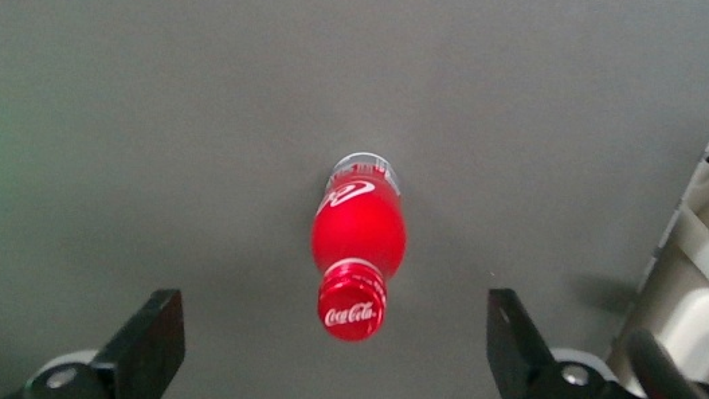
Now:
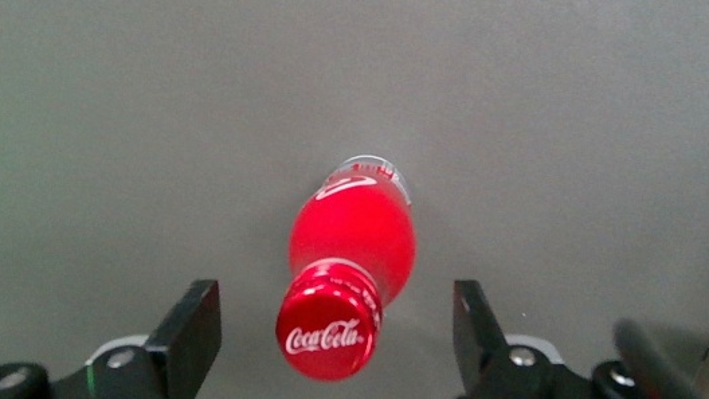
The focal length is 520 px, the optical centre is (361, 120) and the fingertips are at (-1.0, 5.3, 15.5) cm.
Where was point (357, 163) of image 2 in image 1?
[356, 163]
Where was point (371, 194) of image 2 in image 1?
[373, 199]
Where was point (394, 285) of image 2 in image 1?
[392, 266]
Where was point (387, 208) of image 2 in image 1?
[385, 210]
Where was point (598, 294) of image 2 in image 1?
[552, 257]
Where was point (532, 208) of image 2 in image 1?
[499, 191]
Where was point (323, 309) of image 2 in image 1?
[348, 296]
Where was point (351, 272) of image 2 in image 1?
[365, 269]
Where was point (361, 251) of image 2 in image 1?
[370, 250]
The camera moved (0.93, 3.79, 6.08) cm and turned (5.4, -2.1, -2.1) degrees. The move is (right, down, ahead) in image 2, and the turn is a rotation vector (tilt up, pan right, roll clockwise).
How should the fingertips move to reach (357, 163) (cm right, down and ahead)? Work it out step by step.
In image 1: (356, 163)
Lens distortion: small
With the camera's turn undone = (356, 163) rotated by (-5.4, 2.1, 2.1) degrees = (373, 213)
Shift in y = 213 - 163 = 50 px
Pixels from centre = 213 - 120 = 93 px
Depth = (focal length * move down - pixels from centre * move ahead) / shift = (520 * 3.79 - 93 * 6.08) / 50 = (1970.8 - 565.44) / 50 = 1405.36 / 50 = 28.1 cm
Right of the camera = (x - centre x) * depth / focal length = (357 - 361) * 28.1 / 520 = -0.2 cm
Down from the camera = (y - centre y) * depth / focal length = (163 - 120) * 28.1 / 520 = 2.3 cm
From the fingertips = (right, down, depth) - fingertips = (-0.2, 2.3, 28.1) - (-1.0, 5.3, 15.5) = (0.8, -3.0, 12.6) cm
Would the fingertips close on that exact spot? no
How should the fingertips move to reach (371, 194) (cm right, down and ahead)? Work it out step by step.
In image 1: (373, 199)
Lens distortion: small
With the camera's turn undone = (373, 199) rotated by (-5.4, 2.1, 2.1) degrees = (389, 251)
Shift in y = 251 - 194 = 57 px
Pixels from centre = 251 - 120 = 131 px
Depth = (focal length * move down - pixels from centre * move ahead) / shift = (520 * 3.79 - 131 * 6.08) / 57 = (1970.8 - 796.48) / 57 = 1174.32 / 57 = 20.6 cm
Right of the camera = (x - centre x) * depth / focal length = (371 - 361) * 20.6 / 520 = 0.4 cm
Down from the camera = (y - centre y) * depth / focal length = (194 - 120) * 20.6 / 520 = 2.9 cm
From the fingertips = (right, down, depth) - fingertips = (0.4, 2.9, 20.6) - (-1.0, 5.3, 15.5) = (1.4, -2.4, 5.1) cm
Would the fingertips close on that exact spot? no
